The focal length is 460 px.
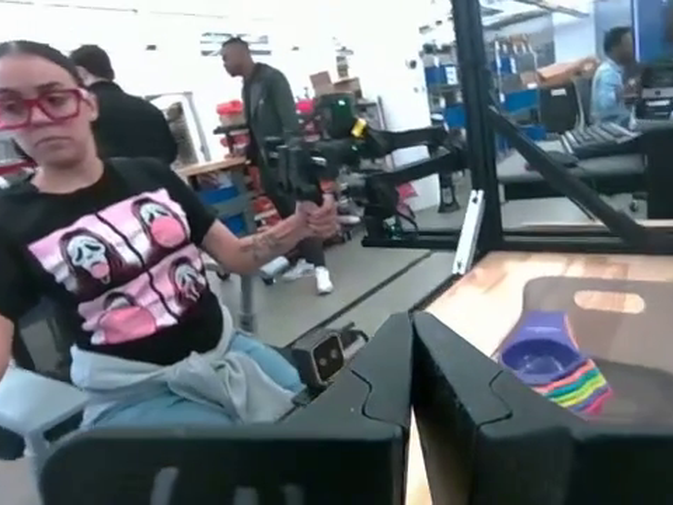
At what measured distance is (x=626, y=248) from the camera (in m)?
0.633

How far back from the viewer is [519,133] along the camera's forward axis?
0.653m

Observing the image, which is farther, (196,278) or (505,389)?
(196,278)

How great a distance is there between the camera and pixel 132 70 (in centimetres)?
408.0

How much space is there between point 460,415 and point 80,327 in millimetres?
857

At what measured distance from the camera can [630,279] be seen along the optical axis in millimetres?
553

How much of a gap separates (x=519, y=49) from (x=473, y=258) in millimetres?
4044

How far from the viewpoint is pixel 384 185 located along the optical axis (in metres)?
0.944

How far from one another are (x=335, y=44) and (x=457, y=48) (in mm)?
3592

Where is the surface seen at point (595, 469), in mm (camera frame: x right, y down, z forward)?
(20, 17, 34)

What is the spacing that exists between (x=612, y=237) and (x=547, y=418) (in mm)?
716

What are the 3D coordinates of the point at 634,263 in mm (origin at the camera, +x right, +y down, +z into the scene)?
(411, 14, 597)

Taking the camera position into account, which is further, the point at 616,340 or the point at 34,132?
the point at 34,132

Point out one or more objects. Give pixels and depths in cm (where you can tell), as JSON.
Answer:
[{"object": "table", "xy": [476, 312], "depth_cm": 55.8}, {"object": "basket", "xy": [630, 330]}]

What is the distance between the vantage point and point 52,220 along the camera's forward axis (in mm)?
755

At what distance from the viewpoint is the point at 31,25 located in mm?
3678

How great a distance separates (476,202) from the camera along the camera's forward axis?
71.4cm
